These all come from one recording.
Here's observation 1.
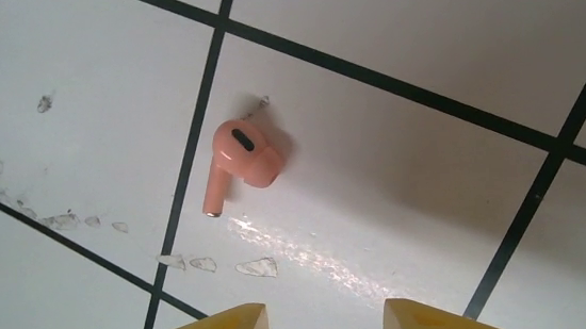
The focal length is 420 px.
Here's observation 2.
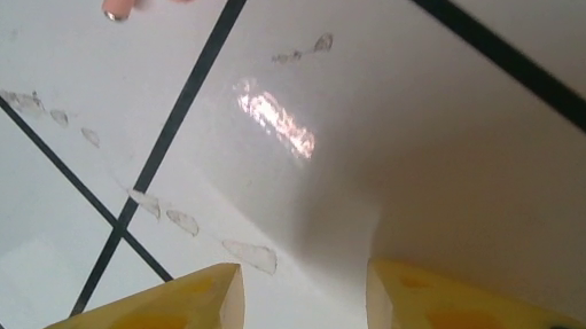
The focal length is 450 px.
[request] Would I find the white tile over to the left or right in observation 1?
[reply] left
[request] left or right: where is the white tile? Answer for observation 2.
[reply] left
